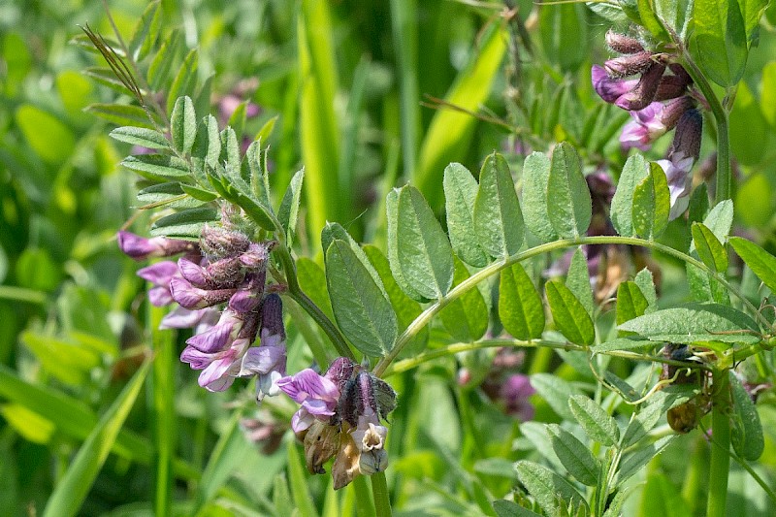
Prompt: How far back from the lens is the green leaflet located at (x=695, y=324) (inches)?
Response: Approximately 8.9 in.

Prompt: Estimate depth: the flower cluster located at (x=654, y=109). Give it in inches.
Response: Approximately 10.0 in.

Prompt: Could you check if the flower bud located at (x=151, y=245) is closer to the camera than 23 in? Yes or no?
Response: Yes.

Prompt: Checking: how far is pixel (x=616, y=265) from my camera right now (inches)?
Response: Approximately 12.2 in.

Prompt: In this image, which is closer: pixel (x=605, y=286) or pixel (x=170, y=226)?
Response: Pixel (x=170, y=226).

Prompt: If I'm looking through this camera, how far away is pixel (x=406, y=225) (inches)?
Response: Approximately 9.6 in.

